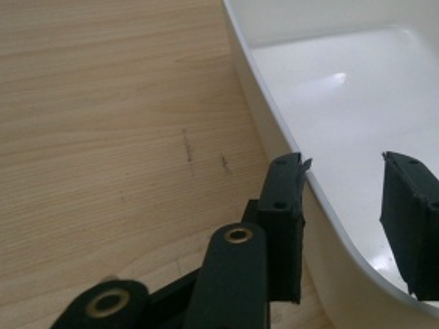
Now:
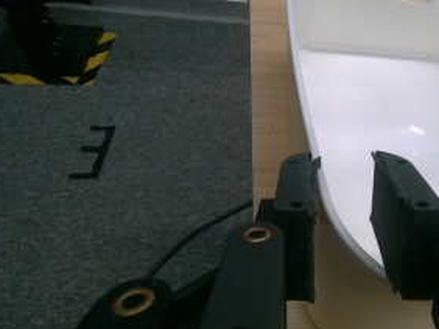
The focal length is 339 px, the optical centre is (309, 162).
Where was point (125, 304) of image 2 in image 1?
on the gripper
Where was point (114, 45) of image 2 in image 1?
out of view
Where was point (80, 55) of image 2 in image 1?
out of view
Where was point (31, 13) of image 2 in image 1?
out of view
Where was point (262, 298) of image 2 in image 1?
on the gripper
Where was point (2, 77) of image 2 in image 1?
out of view
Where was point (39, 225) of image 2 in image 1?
out of view
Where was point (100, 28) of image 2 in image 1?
out of view
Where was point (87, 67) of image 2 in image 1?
out of view
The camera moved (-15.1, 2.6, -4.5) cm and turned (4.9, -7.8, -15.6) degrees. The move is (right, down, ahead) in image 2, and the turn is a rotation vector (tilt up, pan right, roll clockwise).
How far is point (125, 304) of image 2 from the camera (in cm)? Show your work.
Match in image 1: it moves with the camera, so can't triangulate
Estimated depth ~ 5.6 cm
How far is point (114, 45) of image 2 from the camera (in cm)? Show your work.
Match in image 1: out of view, so can't triangulate
Estimated depth ~ 125.6 cm
